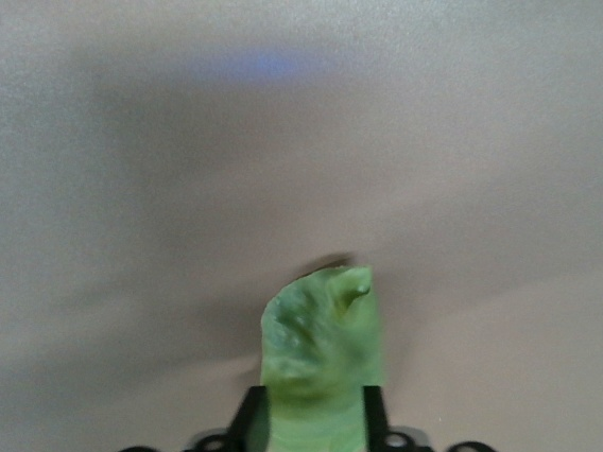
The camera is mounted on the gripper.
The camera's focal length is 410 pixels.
How far away does the lettuce located at 323,360 sit from the point where this was shot? Roughly is fine. Spell it out.
Six inches.
